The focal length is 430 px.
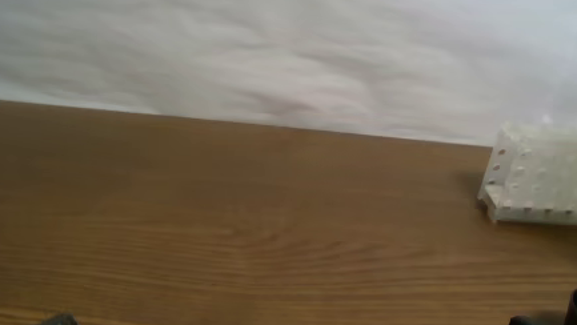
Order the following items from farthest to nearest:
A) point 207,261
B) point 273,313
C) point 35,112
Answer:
point 35,112
point 207,261
point 273,313

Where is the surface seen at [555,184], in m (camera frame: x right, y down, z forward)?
(0.275, 0.023, 0.442)

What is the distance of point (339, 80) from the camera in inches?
23.89

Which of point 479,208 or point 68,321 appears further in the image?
point 479,208

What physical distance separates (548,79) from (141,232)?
543mm

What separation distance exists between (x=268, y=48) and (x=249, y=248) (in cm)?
30.8

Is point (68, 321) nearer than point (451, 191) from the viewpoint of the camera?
Yes

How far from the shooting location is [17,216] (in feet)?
1.353

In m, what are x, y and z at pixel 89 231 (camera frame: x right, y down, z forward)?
(-0.186, 0.064, 0.400)

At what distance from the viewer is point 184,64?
0.616 m

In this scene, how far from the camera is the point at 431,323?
0.325m

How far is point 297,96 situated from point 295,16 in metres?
0.109

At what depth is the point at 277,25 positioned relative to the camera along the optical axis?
57.9 cm

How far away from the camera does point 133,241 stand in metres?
0.390

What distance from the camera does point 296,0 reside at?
56.1 centimetres

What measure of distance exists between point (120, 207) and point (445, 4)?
0.455 meters

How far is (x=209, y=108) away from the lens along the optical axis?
0.645m

